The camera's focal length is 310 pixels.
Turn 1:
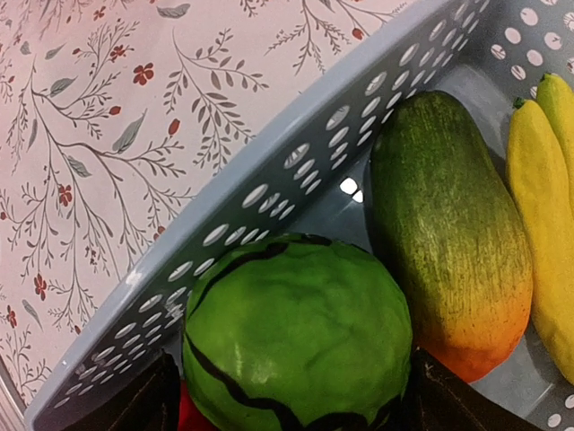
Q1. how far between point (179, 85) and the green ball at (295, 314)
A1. approximately 15.0 centimeters

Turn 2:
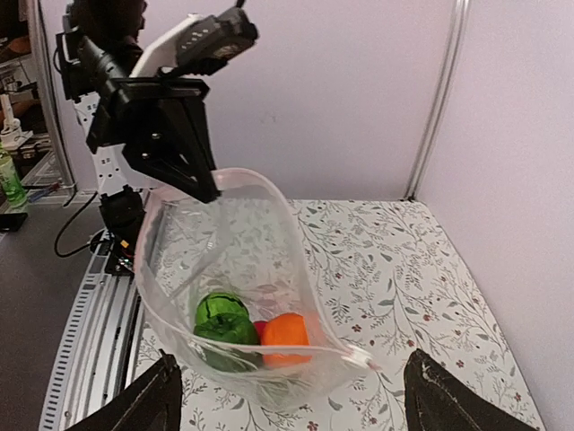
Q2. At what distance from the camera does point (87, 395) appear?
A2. approximately 35.1 centimeters

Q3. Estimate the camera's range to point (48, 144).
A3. approximately 96.6 centimeters

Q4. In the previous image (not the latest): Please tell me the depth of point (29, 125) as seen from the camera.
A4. approximately 17.8 centimeters

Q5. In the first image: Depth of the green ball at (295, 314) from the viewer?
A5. approximately 6.4 centimeters

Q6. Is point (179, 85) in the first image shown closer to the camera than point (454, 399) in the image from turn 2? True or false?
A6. false

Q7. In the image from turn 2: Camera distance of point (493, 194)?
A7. approximately 57.0 centimeters

